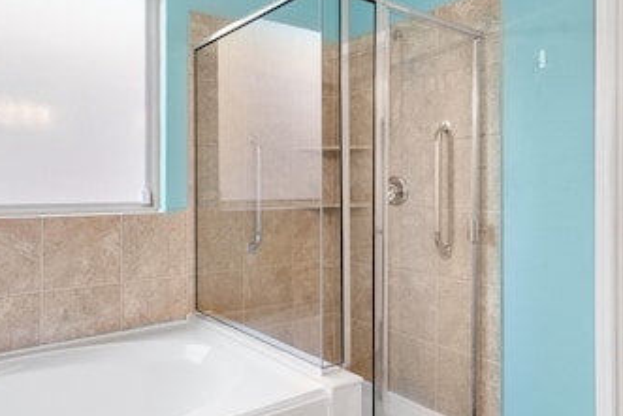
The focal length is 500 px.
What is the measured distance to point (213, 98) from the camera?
2341 mm

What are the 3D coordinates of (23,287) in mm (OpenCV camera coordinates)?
(-1145, 310, 1912)

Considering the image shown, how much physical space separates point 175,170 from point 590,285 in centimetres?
178

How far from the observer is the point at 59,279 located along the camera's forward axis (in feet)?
6.56

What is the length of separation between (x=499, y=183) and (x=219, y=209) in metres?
1.26

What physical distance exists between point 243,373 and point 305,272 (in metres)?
0.45

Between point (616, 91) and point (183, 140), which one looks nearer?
point (616, 91)

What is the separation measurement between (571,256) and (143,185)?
185 cm

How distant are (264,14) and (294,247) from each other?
1.00 m

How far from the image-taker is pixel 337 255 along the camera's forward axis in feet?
6.08

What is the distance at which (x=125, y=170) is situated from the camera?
7.52 feet

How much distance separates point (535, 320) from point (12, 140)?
2261 millimetres

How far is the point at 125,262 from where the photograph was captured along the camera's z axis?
85.6 inches

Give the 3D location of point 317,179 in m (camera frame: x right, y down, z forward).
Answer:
(0.01, -0.11, 1.90)

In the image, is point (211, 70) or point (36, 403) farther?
point (211, 70)

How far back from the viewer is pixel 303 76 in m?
1.94

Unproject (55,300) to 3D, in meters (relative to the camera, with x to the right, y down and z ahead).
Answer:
(-1.06, 0.37, 1.99)

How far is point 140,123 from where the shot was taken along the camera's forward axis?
234 centimetres

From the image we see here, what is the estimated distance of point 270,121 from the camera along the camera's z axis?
2.13 metres

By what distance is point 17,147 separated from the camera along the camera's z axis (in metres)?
1.99

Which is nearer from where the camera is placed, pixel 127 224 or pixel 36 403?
pixel 36 403
